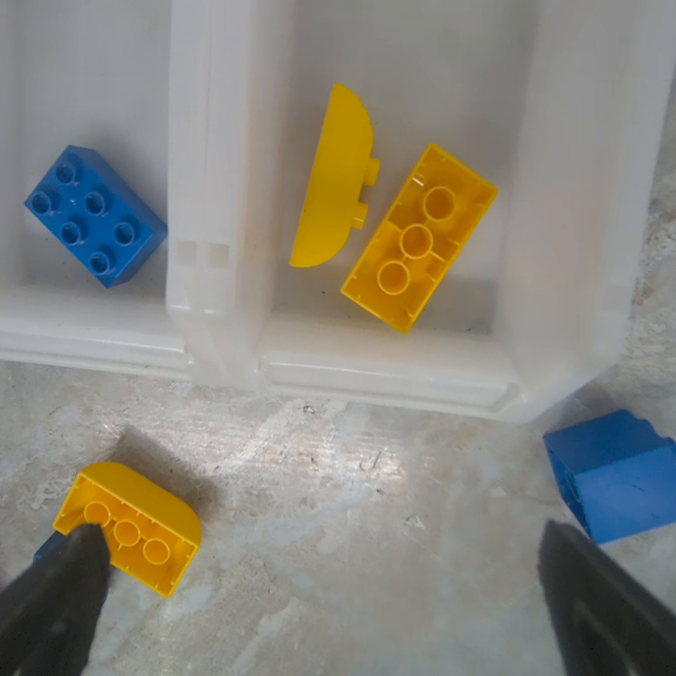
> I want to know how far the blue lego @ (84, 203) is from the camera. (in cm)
18.7
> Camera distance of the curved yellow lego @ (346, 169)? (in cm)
16.8
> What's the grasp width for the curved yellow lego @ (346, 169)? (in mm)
20
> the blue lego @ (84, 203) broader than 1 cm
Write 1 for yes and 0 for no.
1
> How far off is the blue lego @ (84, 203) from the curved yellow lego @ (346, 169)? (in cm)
10.9
